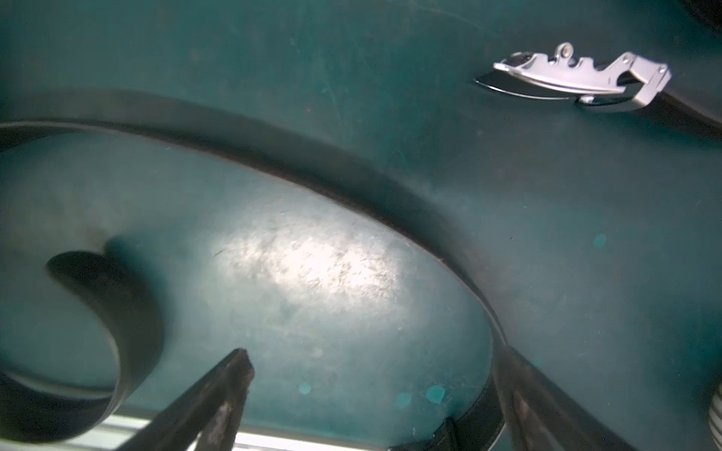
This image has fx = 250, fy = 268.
jaws-to-silver buckle at (x=578, y=76) translation = Right: 102mm; up: 92mm; forward: 77mm.
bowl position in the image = Not in the image.
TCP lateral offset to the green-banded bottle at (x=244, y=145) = No green-banded bottle in view.
